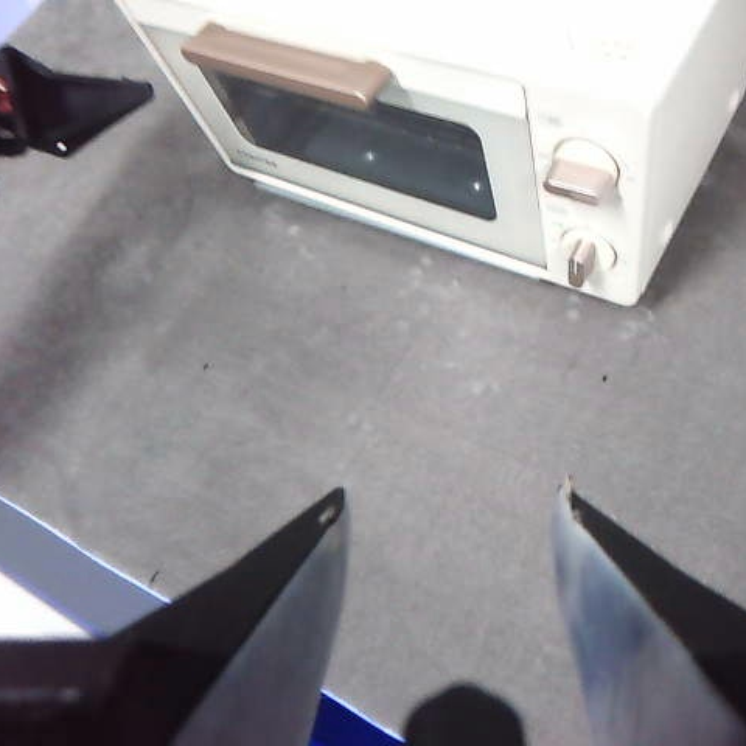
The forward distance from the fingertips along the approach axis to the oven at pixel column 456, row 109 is 295 millimeters.
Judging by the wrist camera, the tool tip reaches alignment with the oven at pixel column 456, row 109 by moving up.
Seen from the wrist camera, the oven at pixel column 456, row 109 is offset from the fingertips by 3 millimeters right.
